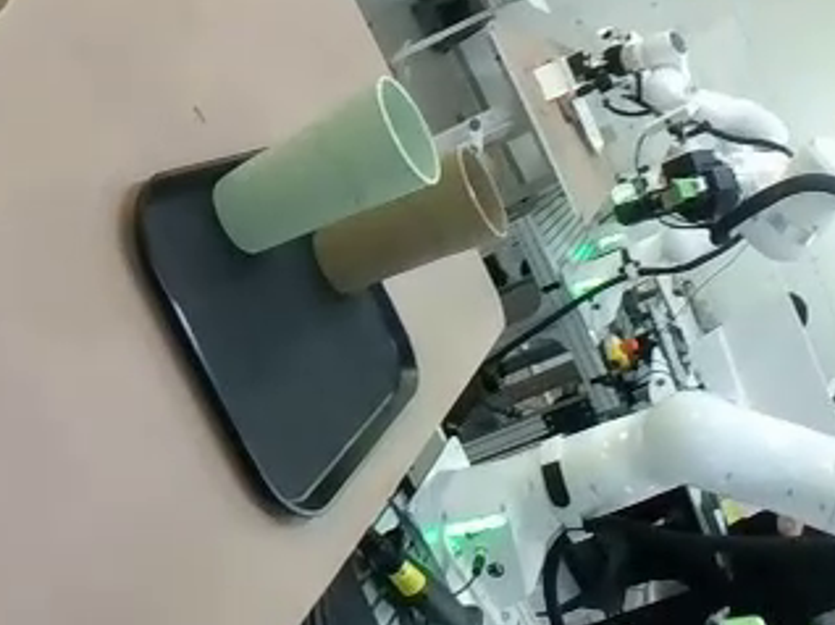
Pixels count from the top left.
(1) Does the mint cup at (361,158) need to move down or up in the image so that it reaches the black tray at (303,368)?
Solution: Down
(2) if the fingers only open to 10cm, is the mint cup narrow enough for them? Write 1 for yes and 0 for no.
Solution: 1
